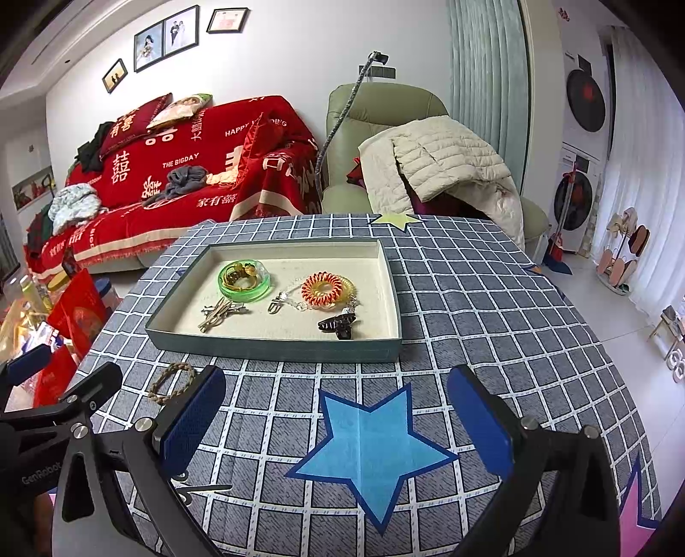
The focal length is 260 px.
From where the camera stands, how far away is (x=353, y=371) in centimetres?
25.1

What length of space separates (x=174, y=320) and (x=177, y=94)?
2.164m

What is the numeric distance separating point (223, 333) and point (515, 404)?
13.00 inches

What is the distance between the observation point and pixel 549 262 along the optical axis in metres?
1.402

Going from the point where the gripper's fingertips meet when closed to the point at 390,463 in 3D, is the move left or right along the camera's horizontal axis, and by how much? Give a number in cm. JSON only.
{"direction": "right", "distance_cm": 4.2}

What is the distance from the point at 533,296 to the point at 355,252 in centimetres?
30.0

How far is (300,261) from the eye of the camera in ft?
1.363

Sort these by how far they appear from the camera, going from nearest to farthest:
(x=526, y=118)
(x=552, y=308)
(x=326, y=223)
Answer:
(x=552, y=308)
(x=326, y=223)
(x=526, y=118)

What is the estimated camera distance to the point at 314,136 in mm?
1599

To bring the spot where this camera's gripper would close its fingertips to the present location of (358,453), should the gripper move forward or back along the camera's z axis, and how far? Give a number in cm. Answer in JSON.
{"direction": "forward", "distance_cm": 5.4}

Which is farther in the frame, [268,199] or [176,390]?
[268,199]

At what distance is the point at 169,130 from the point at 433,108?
68.52 inches

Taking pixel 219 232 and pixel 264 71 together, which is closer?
pixel 219 232

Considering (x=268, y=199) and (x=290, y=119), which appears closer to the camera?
(x=268, y=199)

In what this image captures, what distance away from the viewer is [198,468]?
0.540ft

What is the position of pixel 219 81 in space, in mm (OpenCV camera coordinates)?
(-857, -1560, 1338)

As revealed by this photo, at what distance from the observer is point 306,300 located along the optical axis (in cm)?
31.6

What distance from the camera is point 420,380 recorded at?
23.7cm

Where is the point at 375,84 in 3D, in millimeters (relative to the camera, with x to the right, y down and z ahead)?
(223, -1161, 1119)

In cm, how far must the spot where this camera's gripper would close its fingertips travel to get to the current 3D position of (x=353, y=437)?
10.8

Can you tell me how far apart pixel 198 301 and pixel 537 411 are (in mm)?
441

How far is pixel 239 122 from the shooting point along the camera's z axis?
4.439 feet

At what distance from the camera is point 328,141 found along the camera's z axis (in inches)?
33.28

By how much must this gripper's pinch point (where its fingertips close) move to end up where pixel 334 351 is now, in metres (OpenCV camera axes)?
(-0.002, 0.019, 0.117)

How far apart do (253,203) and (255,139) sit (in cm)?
35.2

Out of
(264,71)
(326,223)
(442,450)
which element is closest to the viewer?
(442,450)

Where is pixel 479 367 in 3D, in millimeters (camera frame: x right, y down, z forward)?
(151, 78, 240)
